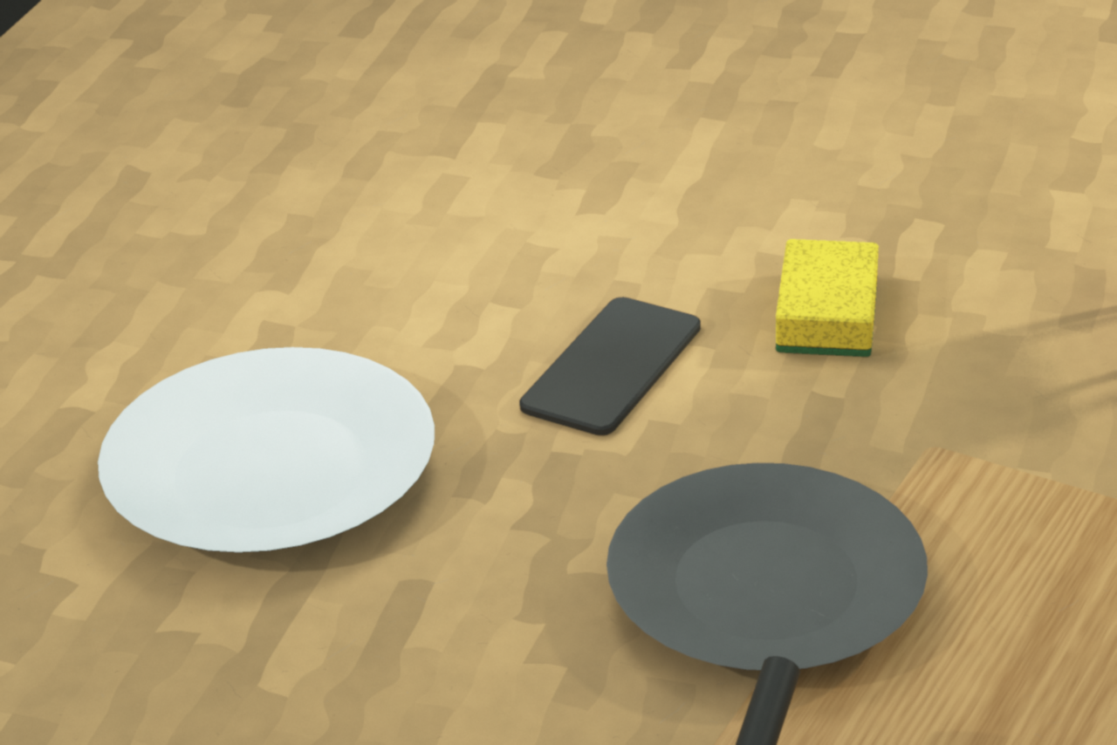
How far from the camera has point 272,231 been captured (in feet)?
5.97

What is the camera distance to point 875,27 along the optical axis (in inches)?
81.04

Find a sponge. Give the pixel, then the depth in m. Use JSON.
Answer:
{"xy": [827, 298], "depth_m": 1.646}

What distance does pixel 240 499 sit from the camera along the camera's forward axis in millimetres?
1533

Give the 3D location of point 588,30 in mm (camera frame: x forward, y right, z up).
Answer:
(2080, 28, 313)

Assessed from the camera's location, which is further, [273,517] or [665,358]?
[665,358]

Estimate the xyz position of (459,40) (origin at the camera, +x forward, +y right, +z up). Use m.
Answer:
(2.075, -0.090, 0.303)

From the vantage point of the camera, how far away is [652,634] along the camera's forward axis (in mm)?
1381

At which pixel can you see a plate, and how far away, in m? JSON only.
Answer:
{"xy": [266, 449], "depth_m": 1.577}

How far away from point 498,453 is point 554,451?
0.126 feet

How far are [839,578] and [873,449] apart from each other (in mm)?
143

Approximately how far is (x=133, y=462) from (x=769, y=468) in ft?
1.42

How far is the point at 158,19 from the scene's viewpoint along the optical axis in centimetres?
213.8

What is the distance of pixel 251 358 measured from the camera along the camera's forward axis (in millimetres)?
1635

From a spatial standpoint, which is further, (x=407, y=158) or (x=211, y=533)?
(x=407, y=158)

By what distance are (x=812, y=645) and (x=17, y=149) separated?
91.2 cm

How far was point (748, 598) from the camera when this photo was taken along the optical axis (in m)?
1.43

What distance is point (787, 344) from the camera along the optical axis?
5.392ft

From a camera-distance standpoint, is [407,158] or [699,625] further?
[407,158]
